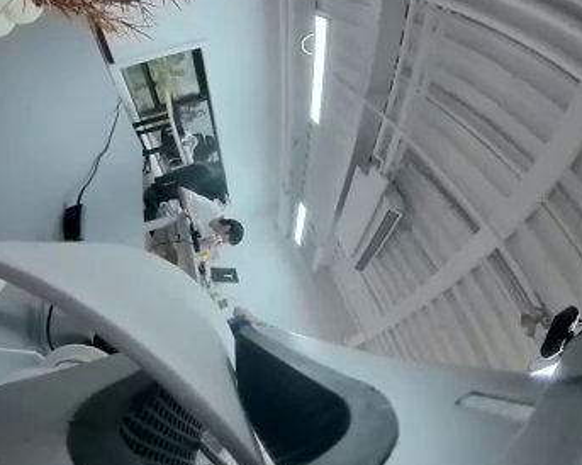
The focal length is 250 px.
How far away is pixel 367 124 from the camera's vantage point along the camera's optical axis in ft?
8.877

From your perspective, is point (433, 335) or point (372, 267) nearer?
point (433, 335)

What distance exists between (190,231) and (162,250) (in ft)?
1.318

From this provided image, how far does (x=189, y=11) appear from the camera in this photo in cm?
235.3

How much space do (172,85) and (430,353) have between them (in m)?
5.122

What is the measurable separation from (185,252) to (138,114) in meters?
3.189

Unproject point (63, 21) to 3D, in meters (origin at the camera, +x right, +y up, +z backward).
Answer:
(-0.446, 0.440, -0.282)

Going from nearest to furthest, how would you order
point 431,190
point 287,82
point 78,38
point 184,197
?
1. point 78,38
2. point 184,197
3. point 431,190
4. point 287,82

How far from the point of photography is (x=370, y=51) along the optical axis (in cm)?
208.8

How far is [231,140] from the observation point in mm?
4340

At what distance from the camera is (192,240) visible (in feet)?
5.595

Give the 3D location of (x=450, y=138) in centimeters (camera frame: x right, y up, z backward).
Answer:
(141.4, 75.3, -208.1)

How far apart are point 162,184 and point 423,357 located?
145.14 inches

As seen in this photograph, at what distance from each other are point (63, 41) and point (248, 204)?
17.861ft

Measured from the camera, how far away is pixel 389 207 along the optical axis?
8.909 feet

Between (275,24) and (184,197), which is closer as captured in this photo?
(184,197)

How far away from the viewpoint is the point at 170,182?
211.8cm

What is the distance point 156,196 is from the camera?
6.598ft

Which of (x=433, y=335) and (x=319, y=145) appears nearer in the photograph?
(x=433, y=335)

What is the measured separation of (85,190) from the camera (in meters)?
0.360

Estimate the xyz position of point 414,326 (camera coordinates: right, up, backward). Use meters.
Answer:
(1.595, -1.196, -3.256)

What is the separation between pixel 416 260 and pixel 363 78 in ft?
6.736

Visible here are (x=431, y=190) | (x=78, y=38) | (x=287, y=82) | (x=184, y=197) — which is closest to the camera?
(x=78, y=38)
